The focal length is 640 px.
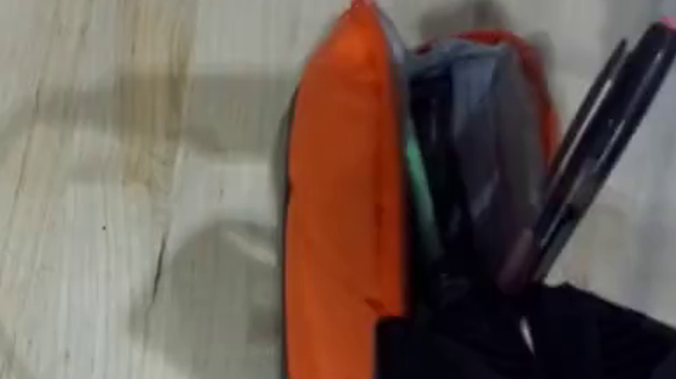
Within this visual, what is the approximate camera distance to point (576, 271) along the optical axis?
0.321m

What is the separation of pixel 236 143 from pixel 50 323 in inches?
4.63

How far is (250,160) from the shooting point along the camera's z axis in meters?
0.304

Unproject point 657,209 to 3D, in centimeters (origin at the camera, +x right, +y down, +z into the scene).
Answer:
(16.6, 1.1, 32.7)

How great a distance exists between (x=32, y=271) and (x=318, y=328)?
14.2 cm

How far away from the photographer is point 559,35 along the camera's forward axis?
1.064 ft

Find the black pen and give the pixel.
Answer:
(594, 143)

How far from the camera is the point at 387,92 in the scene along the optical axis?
0.226 m

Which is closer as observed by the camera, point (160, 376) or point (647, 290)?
point (160, 376)

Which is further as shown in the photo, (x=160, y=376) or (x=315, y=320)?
(x=160, y=376)

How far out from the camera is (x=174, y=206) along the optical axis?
0.299 m

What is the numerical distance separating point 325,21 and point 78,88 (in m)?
0.117

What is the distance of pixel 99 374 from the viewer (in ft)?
0.956

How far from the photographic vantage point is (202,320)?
0.298 metres

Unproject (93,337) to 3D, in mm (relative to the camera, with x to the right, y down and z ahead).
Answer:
(-111, 68, 292)

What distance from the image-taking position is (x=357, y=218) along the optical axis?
0.732ft

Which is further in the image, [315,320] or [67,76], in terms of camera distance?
[67,76]

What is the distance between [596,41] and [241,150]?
7.32 inches
